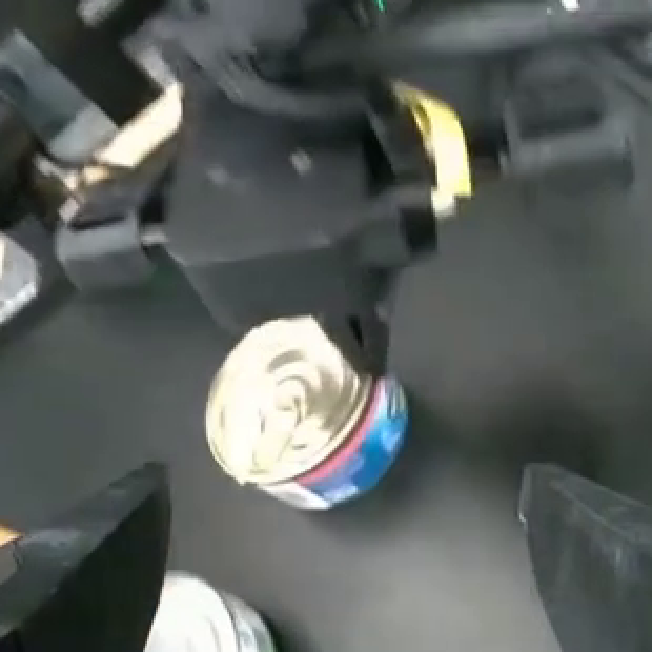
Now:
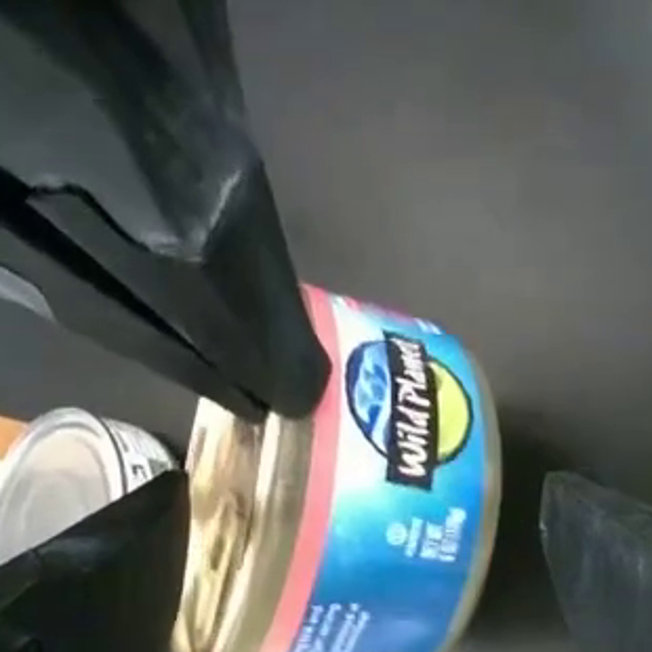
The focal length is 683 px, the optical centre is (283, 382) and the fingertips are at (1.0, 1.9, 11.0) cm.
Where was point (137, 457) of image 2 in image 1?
[245, 625]
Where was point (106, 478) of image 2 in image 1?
[220, 649]
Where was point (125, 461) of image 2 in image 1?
[237, 629]
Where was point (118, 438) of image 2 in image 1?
[233, 609]
